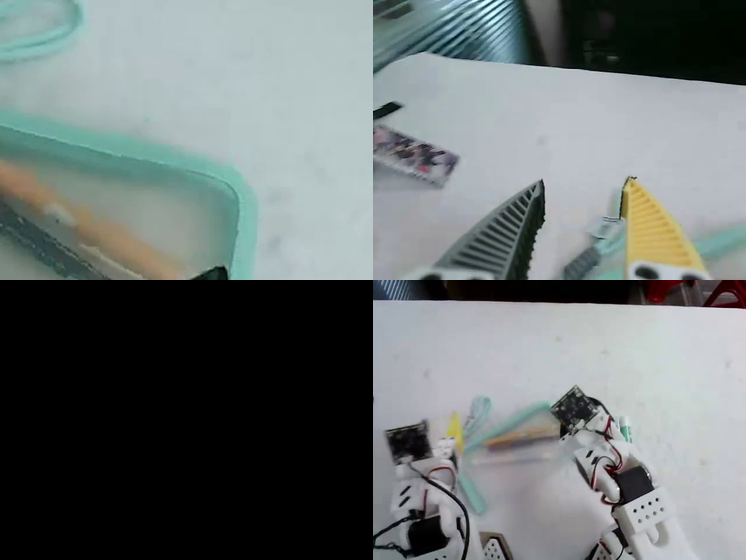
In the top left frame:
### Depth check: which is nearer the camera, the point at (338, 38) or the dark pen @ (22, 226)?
the dark pen @ (22, 226)

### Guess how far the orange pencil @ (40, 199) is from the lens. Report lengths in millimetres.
244 millimetres

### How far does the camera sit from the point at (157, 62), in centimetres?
29.4 centimetres

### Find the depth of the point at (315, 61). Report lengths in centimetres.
30.9 centimetres

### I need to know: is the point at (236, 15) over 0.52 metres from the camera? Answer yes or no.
no

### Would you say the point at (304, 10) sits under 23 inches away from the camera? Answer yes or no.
yes

